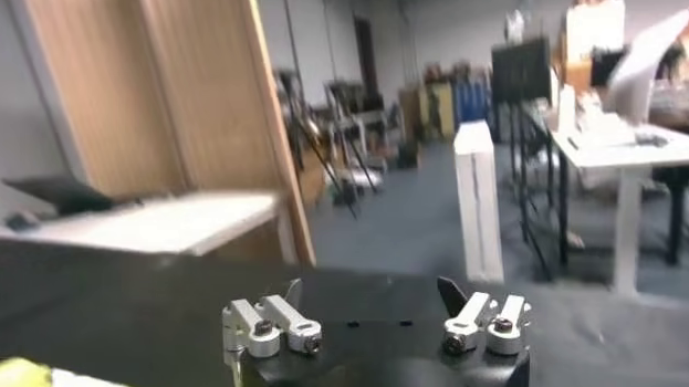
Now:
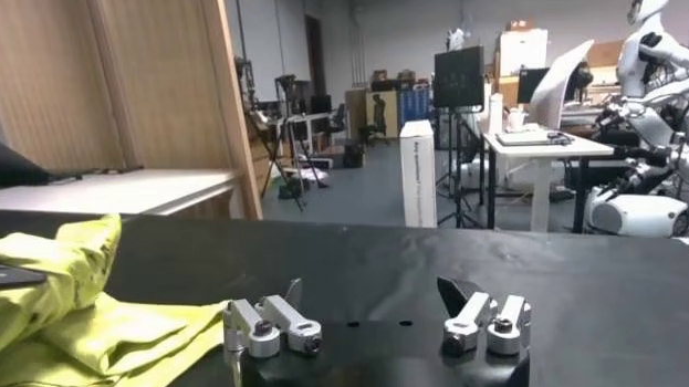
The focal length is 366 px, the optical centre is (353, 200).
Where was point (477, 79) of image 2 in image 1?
[541, 73]
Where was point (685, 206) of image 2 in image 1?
out of view
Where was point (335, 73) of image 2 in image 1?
[387, 71]
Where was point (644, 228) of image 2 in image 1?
out of view
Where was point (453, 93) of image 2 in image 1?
[515, 90]
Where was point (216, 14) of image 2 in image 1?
[254, 35]
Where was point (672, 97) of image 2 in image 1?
out of view
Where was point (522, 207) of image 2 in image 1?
[601, 208]
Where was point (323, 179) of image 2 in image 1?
[377, 185]
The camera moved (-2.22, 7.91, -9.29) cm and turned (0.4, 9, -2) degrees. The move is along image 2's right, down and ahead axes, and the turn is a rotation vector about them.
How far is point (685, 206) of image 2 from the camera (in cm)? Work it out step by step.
In image 1: out of view, so can't triangulate
Estimated depth ≈ 221.7 cm
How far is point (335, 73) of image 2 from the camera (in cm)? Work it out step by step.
In image 1: (387, 71)
Lens distortion: small
Corrected for the turn = (387, 71) rotated by (-0.4, -9, 2) degrees = (334, 75)
Disparity in y = 75 - 73 = 2 px, too small to triangulate
Estimated depth ≈ 712.4 cm
